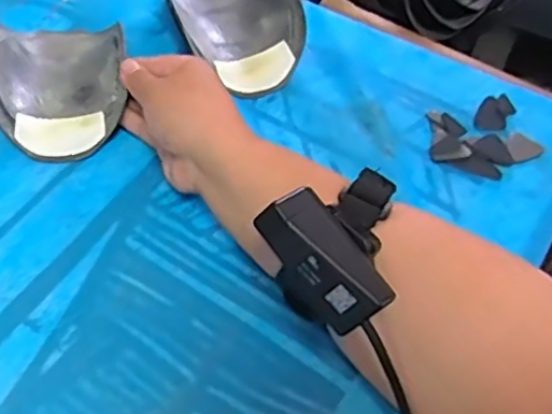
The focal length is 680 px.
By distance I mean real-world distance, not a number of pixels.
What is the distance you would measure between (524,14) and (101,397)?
2.196 feet

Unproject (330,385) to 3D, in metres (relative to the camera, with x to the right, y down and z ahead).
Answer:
(0.027, 0.096, 0.378)

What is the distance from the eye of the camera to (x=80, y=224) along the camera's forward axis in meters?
0.428

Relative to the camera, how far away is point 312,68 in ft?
1.840

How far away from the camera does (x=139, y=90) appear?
450 mm

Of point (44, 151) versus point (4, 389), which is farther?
point (44, 151)

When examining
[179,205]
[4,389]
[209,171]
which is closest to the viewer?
[4,389]

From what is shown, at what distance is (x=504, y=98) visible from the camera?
55.4 cm

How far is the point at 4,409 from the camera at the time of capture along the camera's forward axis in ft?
1.122

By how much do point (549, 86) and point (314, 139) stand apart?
46.6 centimetres

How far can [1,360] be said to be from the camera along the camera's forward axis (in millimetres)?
361

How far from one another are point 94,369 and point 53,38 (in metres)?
0.307

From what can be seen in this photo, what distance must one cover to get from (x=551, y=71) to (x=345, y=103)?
1.380 feet

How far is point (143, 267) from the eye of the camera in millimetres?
414

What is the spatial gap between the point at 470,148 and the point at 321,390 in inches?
8.67

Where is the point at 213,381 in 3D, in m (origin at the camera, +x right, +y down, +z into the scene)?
(-0.035, 0.094, 0.370)

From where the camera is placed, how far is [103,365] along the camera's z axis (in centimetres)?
36.5

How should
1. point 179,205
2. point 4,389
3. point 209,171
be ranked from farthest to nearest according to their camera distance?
1. point 179,205
2. point 209,171
3. point 4,389

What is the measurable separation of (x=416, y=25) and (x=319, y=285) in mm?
568

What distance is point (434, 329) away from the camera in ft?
1.169

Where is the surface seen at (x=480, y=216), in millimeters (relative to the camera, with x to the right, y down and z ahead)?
(130, 6, 472)

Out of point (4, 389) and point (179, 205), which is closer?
point (4, 389)
